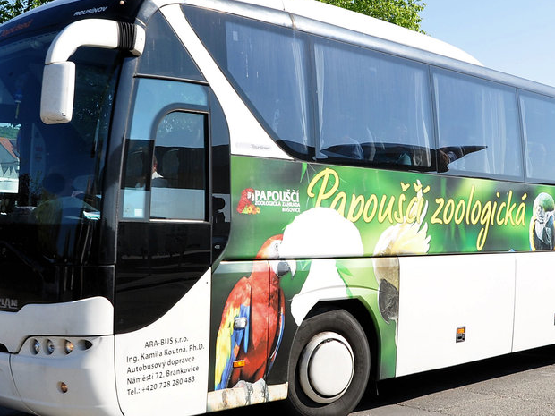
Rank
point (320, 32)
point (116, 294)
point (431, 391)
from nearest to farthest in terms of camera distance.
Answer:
point (116, 294) → point (320, 32) → point (431, 391)

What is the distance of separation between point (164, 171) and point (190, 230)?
1.51 feet

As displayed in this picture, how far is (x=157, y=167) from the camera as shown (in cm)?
563

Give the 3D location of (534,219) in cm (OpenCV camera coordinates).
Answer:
(305, 14, 962)

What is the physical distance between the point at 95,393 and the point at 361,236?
9.33 feet

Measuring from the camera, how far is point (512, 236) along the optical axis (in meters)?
9.23

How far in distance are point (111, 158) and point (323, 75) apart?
2343 mm

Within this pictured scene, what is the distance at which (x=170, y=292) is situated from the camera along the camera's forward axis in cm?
565

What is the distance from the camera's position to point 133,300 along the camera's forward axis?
17.8 feet

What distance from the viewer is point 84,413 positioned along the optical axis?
5.29 m

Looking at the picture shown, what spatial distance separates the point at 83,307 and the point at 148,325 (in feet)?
1.53

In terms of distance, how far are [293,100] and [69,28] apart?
2090mm

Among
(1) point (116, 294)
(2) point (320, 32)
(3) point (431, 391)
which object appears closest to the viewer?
(1) point (116, 294)

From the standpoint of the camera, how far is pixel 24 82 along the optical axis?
5998mm

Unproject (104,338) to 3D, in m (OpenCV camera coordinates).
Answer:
(-1.10, 0.83, 5.27)

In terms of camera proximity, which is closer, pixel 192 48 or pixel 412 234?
pixel 192 48

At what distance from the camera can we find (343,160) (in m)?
7.03

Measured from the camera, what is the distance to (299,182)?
6.60 meters

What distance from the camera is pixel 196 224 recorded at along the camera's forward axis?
582 cm

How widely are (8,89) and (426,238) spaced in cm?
409

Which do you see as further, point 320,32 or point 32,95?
point 320,32

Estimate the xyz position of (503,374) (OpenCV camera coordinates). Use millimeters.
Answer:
(2703, 1982, 9846)

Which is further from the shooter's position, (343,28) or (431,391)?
(431,391)
